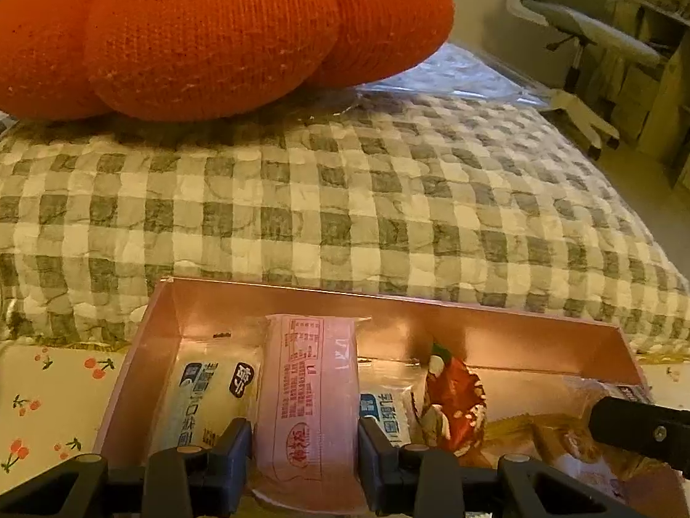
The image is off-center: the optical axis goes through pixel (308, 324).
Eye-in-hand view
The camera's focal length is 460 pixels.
**Question:** What is the position of the red wrapper expressed in the camera frame? Axes: x right, y down, z forward. Answer in m.
**Answer:** [0.067, 0.033, 0.190]

